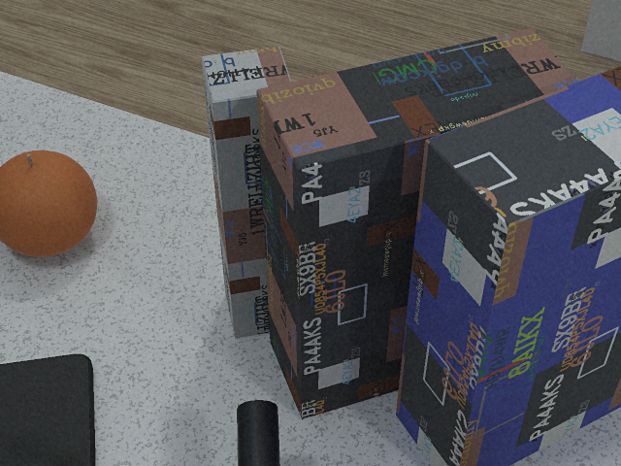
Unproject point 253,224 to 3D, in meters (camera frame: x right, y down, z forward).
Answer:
(-0.033, -0.005, 0.567)

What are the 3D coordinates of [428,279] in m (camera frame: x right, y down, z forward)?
(0.058, 0.023, 0.488)

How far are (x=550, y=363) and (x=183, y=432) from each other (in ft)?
0.731

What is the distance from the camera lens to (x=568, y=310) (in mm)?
478

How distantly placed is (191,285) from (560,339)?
27.2 centimetres

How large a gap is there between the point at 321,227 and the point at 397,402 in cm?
15.6

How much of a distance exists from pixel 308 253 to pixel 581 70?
1.554 m

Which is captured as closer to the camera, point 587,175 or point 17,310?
point 587,175

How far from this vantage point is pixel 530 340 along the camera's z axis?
47.9 cm

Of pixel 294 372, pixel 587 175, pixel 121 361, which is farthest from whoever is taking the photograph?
pixel 121 361

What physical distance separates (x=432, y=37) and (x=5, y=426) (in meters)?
1.557

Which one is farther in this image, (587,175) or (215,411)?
(215,411)

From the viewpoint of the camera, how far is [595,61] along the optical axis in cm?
193.4

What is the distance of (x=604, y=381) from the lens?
56.1cm

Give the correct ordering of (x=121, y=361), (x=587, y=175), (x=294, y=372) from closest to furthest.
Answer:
(x=587, y=175), (x=294, y=372), (x=121, y=361)

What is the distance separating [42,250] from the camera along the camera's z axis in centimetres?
66.1

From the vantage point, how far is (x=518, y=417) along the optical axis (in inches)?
21.04

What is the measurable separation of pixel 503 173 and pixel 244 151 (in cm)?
15.8

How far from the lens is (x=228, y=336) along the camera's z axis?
2.103 ft

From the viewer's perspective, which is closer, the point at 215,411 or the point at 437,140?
the point at 437,140

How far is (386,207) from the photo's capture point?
487mm

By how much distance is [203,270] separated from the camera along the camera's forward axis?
681 mm

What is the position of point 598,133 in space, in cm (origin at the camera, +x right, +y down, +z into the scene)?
(12.9, -4.5, 44.1)
